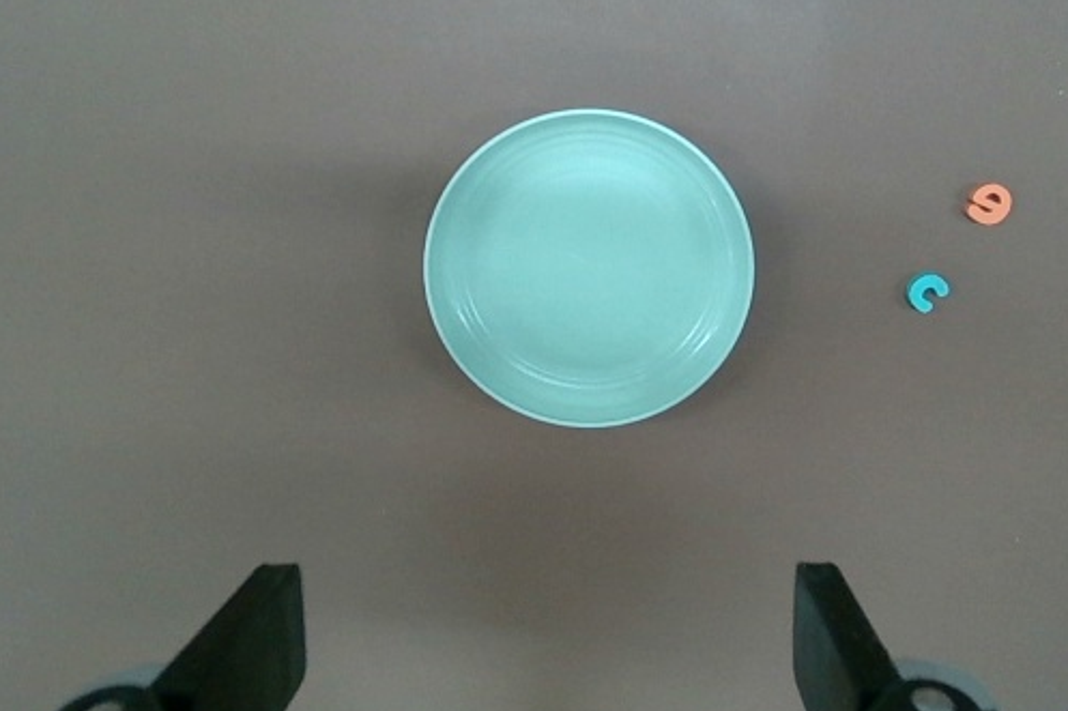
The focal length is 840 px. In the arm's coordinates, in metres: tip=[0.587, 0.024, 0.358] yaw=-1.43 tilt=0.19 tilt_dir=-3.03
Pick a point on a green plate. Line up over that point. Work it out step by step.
Green plate: at (589, 256)
Spot straight below the gripper: (589, 206)
Error right in the picture ≈ -0.001 m
Error up in the picture ≈ -0.032 m
Picture right, in the arm's axes = (cos(yaw), sin(yaw)) = (cos(-1.43), sin(-1.43)) = (0.140, -0.990)
Picture up, in the arm's axes = (-sin(yaw), cos(yaw)) = (0.990, 0.140)
Move = error right * picture right + error up * picture up = -0.001 * (0.140, -0.990) + (-0.032) * (0.990, 0.140) = (-0.032, -0.003) m
Goal = tip + move = (0.587, 0.024) + (-0.032, -0.003) = (0.555, 0.021) m
Length of the move = sqrt((-0.032)^2 + (-0.003)^2) = 0.032 m
Already lined up (within 0.02 m)? 0.032 >= 0.02, so no
